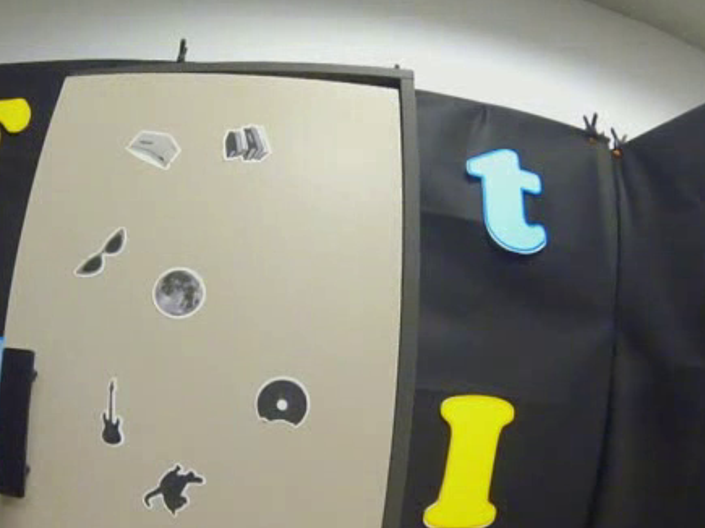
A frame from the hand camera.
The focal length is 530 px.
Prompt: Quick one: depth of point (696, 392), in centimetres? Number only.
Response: 82.1

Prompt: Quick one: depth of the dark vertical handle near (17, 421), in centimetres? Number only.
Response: 33.2

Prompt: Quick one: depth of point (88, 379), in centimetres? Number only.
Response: 36.0

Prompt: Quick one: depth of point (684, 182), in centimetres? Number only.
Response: 98.6

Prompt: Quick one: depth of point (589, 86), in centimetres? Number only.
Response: 131.0

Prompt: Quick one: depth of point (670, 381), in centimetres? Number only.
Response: 88.5

